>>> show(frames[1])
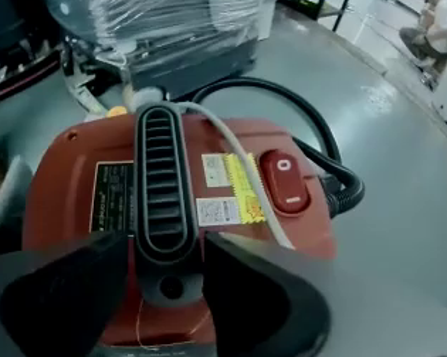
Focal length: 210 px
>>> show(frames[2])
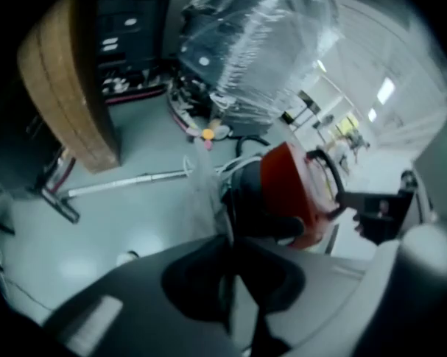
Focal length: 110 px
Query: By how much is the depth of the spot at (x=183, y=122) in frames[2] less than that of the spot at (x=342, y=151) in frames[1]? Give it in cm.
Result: 21.9cm
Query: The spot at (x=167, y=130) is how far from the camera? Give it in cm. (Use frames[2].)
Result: 57.5cm
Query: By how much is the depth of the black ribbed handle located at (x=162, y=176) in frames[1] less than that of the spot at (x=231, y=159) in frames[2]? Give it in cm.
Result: 55.4cm
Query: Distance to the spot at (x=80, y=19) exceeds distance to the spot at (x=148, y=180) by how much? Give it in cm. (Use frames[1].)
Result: 23.3cm
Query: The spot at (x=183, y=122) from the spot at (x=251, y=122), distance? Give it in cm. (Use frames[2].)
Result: 40.8cm
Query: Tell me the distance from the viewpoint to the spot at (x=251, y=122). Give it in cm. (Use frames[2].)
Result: 65.1cm
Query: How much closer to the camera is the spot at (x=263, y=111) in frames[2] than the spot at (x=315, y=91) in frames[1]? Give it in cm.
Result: 31.5cm
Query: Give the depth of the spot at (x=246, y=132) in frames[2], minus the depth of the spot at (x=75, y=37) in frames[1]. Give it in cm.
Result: 31.9cm
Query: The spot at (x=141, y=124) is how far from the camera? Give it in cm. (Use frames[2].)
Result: 52.4cm
